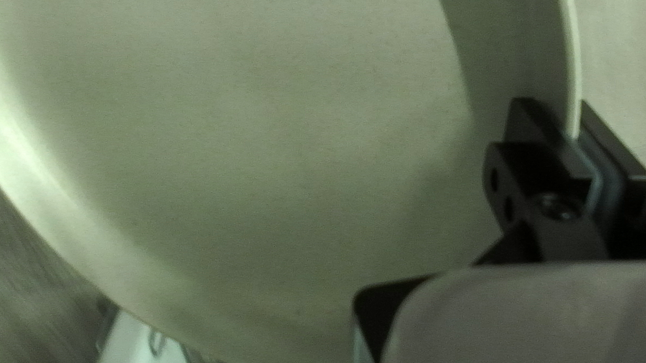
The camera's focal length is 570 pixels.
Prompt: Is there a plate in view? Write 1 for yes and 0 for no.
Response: 1

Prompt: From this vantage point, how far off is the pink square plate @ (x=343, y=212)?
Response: pink square plate not found

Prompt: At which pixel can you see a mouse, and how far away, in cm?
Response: can't see any mouse

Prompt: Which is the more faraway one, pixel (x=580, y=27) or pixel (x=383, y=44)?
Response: pixel (x=580, y=27)

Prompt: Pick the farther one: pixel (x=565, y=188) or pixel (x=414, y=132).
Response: pixel (x=414, y=132)

